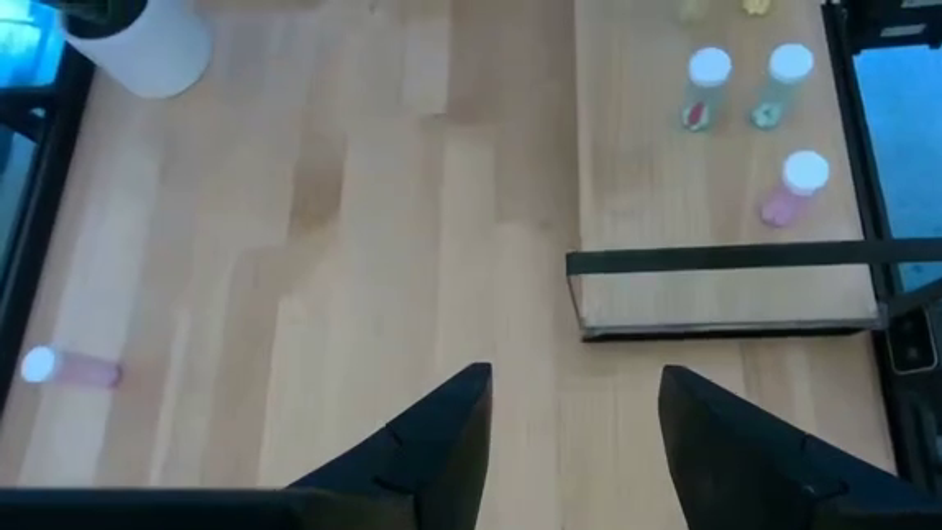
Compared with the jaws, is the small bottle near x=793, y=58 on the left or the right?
right
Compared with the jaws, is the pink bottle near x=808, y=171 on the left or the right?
right
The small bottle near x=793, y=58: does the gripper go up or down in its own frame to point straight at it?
up
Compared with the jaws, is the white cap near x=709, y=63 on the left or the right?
right
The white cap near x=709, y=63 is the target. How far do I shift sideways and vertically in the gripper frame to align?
10.8 cm to the right and 8.4 cm up
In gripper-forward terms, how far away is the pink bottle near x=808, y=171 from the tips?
23.1 cm
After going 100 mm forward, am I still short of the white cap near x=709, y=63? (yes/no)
yes
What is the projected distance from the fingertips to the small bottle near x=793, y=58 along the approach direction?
27.9 cm
